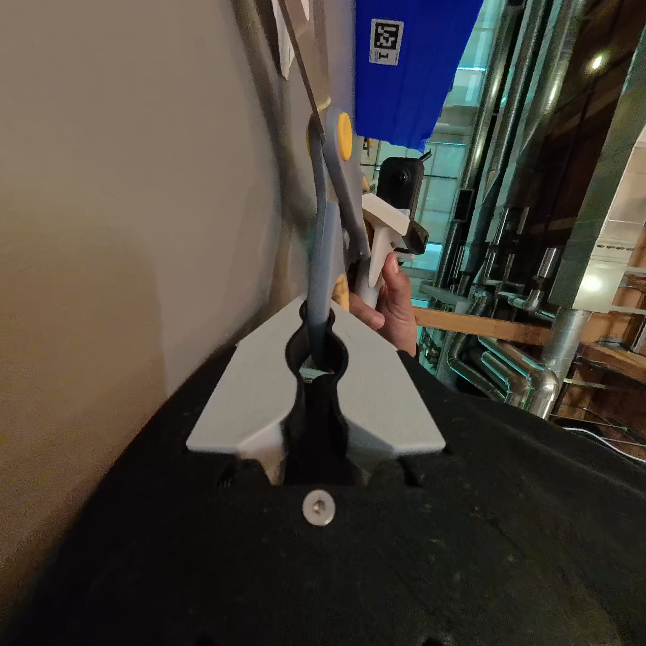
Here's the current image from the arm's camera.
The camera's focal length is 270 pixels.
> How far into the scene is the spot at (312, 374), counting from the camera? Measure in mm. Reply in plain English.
The spot at (312, 374) sits 446 mm from the camera.
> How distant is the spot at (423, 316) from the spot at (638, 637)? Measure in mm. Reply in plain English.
Measured point to point, the spot at (638, 637) and the spot at (423, 316) are 2870 mm apart.
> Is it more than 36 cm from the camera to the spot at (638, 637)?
No
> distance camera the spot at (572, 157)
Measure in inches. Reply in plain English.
The spot at (572, 157) has a depth from the camera of 124.6 in.
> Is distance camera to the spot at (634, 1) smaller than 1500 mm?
No
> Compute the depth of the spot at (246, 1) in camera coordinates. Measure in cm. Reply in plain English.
In camera coordinates, the spot at (246, 1) has a depth of 8.1 cm.
